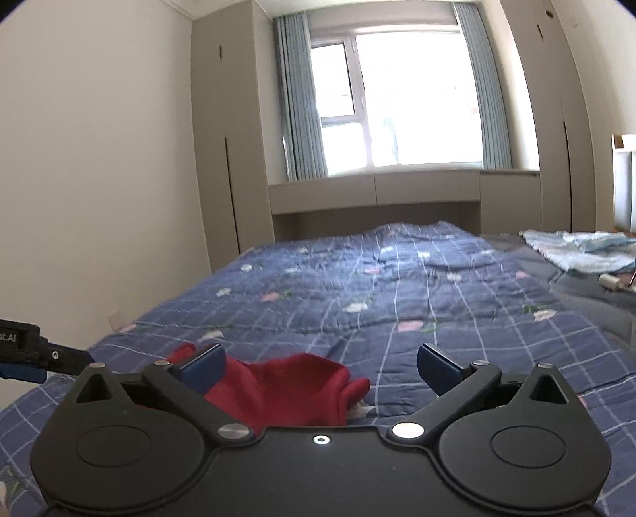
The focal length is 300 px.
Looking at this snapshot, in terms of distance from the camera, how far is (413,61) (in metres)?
2.01

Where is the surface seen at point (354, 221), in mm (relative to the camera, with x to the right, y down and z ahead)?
(214, -361, 2027)

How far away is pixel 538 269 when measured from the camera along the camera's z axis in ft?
2.41

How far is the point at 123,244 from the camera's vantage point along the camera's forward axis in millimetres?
1324

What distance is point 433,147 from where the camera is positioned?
2.14 meters

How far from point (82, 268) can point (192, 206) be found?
39.45 inches

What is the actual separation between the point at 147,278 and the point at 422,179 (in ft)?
5.73

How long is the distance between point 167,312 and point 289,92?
84.65 inches

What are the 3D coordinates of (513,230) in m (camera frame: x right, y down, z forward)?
(1.249, -0.285, 1.659)

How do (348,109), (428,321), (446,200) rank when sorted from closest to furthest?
(428,321) → (446,200) → (348,109)

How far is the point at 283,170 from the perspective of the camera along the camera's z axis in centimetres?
221.5

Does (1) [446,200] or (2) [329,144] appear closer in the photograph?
(1) [446,200]

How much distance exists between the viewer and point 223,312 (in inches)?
25.13

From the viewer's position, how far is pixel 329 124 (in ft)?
7.54

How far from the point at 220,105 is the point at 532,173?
7.254 ft

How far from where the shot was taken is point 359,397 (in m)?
0.29

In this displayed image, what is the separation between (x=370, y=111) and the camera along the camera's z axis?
222.0cm

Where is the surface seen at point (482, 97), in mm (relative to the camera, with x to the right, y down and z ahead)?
(1263, -1404, 1810)

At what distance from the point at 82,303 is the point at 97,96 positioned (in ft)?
3.50

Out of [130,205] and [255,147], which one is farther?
[255,147]

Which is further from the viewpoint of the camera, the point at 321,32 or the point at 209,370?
the point at 321,32

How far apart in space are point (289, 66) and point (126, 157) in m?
1.55

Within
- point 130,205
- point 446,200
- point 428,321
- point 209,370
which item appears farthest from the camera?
point 446,200
